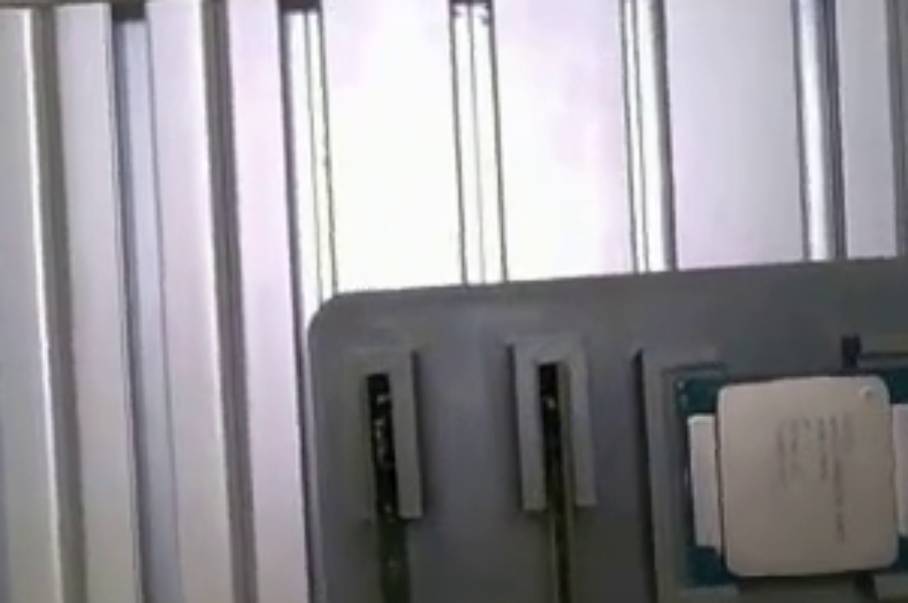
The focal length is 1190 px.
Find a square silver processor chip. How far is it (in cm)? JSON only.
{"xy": [806, 471], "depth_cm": 25.6}
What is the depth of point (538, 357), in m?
0.247
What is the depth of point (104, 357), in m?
0.280
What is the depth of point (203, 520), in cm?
28.0
